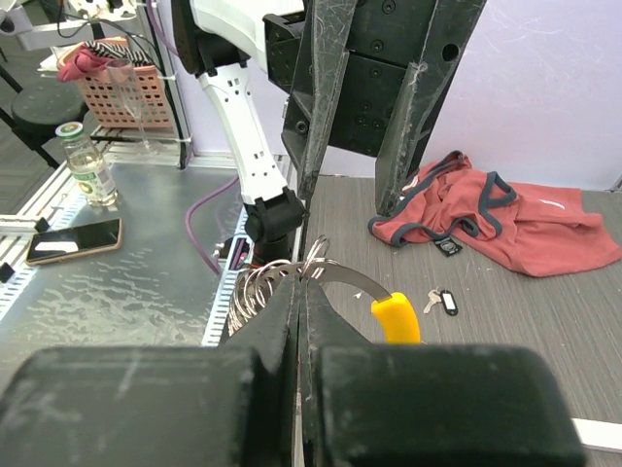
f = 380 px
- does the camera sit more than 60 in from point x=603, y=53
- no
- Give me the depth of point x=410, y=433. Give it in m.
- approx. 0.030 m
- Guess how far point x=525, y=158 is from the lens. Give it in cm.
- approx. 84.1 cm
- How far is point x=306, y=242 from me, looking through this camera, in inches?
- approx. 28.5 in
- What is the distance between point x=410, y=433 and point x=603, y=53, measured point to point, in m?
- approx. 0.905 m
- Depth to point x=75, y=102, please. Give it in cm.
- approx. 143.4 cm
